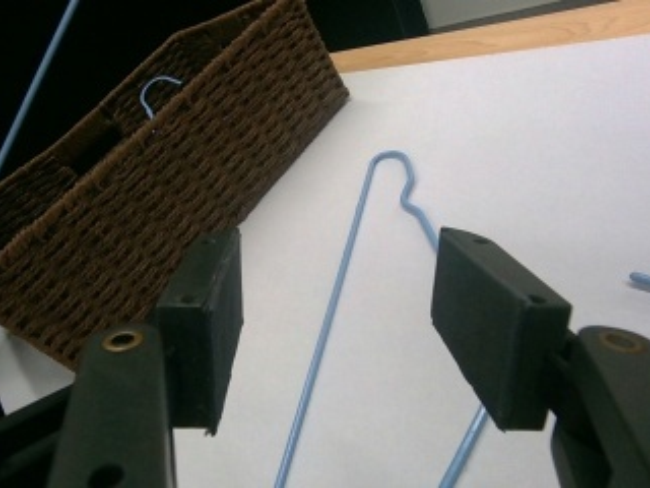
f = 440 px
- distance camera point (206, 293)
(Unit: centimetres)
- ~7.7 centimetres.
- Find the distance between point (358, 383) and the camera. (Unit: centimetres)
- ~24.0 centimetres.
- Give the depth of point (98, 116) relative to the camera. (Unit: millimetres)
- ~534 millimetres.
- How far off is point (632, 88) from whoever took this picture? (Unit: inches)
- ~11.7 inches.
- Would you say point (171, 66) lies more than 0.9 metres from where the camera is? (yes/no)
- No.
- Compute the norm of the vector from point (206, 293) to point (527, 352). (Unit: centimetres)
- ~5.6 centimetres.
